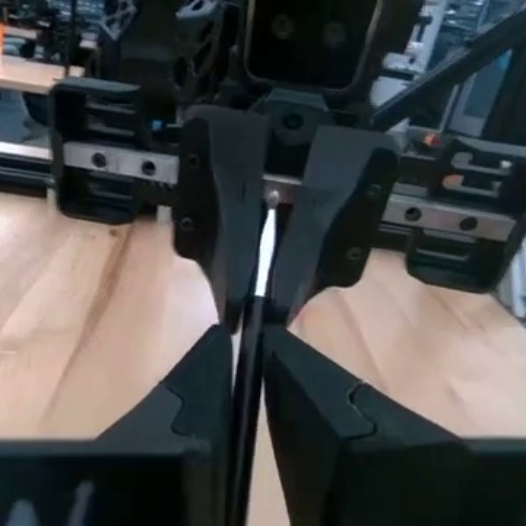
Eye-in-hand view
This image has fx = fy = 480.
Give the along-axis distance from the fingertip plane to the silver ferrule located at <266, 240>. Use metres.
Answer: 0.036
